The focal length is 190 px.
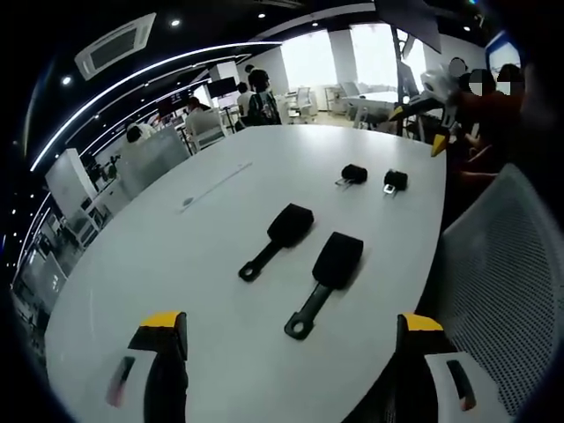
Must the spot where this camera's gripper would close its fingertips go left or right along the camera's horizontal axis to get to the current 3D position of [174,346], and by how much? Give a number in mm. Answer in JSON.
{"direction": "left", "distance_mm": 56}

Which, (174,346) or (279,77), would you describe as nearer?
(174,346)

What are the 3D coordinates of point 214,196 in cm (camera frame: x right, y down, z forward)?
(-20.0, -7.1, 46.4)

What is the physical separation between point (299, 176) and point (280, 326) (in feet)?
1.117

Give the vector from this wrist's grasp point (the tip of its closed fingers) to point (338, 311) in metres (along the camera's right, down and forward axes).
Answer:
(0.057, 0.050, 0.094)

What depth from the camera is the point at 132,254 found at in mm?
371

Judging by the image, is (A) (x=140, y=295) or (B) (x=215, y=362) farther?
(A) (x=140, y=295)

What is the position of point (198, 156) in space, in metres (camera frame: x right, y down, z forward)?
(-0.448, -0.331, 0.795)

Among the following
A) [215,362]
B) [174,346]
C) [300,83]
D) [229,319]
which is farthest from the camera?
[300,83]

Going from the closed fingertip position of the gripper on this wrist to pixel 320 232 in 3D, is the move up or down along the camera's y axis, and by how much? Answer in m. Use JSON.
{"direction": "up", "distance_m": 0.045}

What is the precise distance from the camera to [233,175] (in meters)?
0.526

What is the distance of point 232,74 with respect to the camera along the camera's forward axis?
335.7cm

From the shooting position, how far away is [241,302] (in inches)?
9.54

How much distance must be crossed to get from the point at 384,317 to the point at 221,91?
374.6 cm

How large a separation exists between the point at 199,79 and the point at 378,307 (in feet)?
20.282

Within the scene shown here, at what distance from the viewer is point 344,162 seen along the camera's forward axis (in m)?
0.459

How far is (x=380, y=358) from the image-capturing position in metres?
0.154

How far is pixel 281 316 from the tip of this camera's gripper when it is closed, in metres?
0.121

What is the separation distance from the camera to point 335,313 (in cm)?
20.9

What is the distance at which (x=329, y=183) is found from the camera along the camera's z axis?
40.2 centimetres

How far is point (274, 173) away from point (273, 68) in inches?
192.74

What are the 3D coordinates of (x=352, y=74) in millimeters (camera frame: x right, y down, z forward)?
(1347, -3214, 2894)

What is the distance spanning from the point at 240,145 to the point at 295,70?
4.294 m

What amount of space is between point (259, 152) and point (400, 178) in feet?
1.531

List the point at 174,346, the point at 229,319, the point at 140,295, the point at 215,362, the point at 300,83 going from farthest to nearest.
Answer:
the point at 300,83 > the point at 140,295 > the point at 229,319 > the point at 215,362 > the point at 174,346

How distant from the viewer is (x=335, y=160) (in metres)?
0.474

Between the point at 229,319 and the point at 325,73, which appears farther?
the point at 325,73
